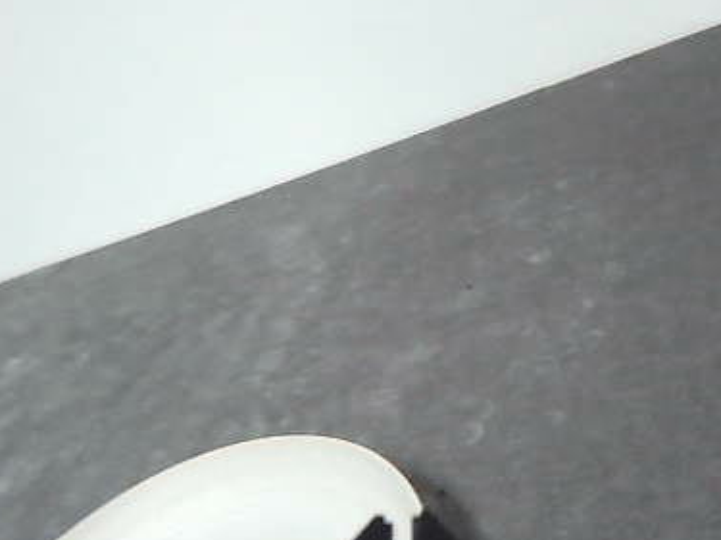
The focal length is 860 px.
How far is the spot at (441, 10) from me, looking through this camera?
[A] 70.3 inches
[B] 27.2 inches
[C] 43.7 inches
[D] 16.9 inches
B
What distance is the spot at (233, 469) from the camera at?
[A] 7.0 inches
[B] 14.6 inches
B
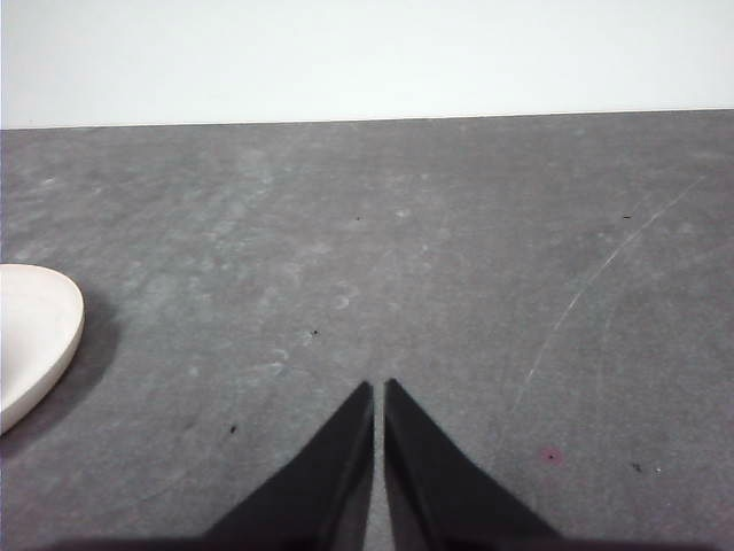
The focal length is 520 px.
How far is the white plate at (34, 338) from me, looking through this camera?
[A] 6.0 inches
[B] 12.6 inches
[C] 26.4 inches
B
What distance is the spot at (224, 416) from the camera at?
[A] 22.6 inches
[B] 46.4 inches
[C] 11.0 inches
[D] 5.3 inches
C
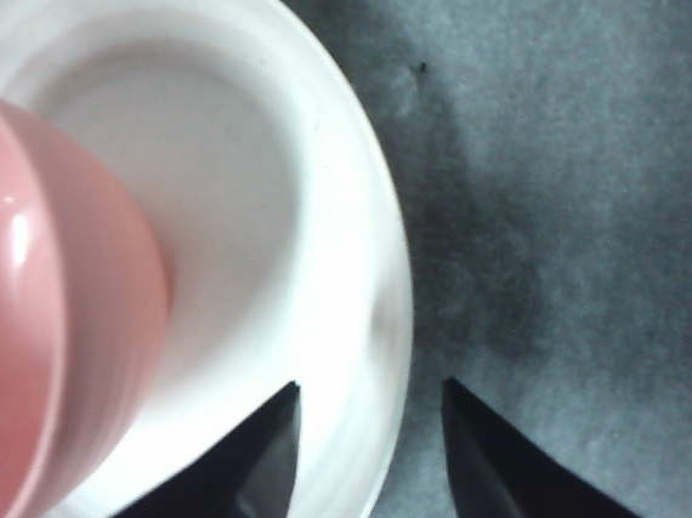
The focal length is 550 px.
How far is the spot at (616, 311) from me, looking through this camera?
[A] 5.0 inches
[B] 7.6 inches
A
What distance is the spot at (346, 243) from the camera at?
[A] 10.7 inches
[B] 5.6 inches
B
